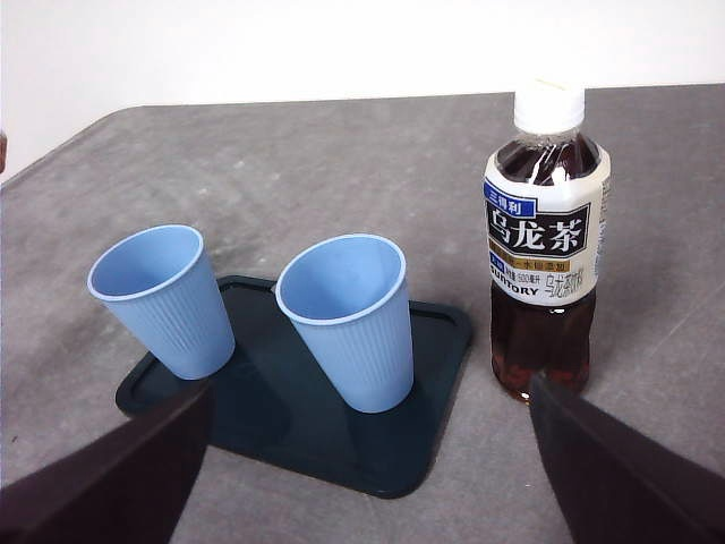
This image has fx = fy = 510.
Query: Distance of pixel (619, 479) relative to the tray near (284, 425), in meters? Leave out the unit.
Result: 0.308
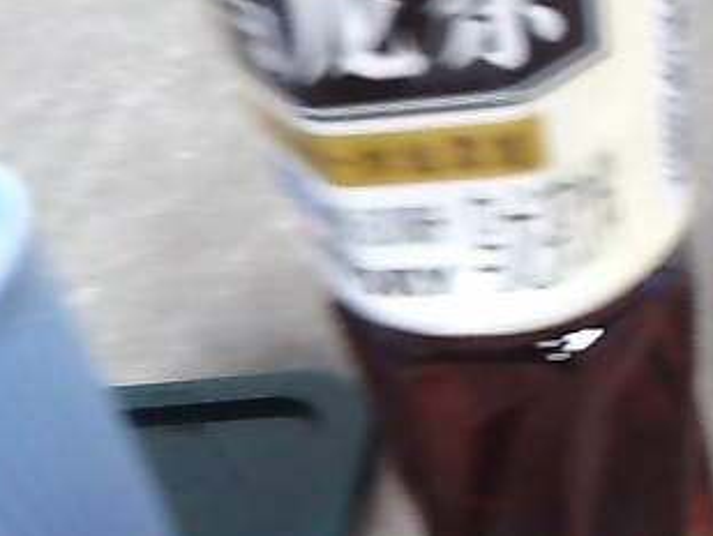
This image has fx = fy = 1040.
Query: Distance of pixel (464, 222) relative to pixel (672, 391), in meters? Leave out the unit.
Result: 0.060
